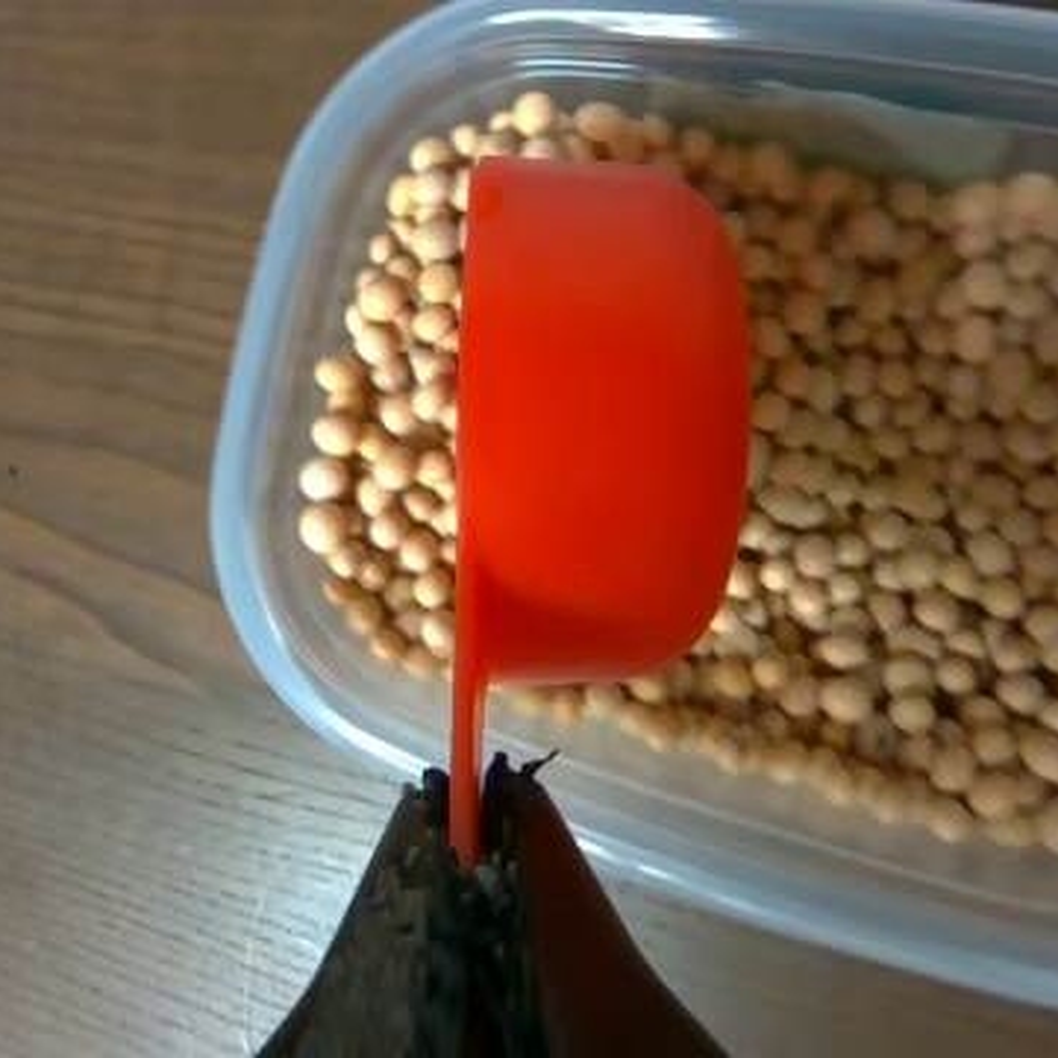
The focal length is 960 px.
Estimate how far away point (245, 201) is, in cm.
22.6
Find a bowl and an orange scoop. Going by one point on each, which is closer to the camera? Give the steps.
Bowl: at (936, 89), depth ≈ 12.5 cm
Orange scoop: at (603, 383), depth ≈ 9.5 cm
Depths: 9.5 < 12.5
Answer: orange scoop
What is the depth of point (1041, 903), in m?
0.12
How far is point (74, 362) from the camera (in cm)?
24.0
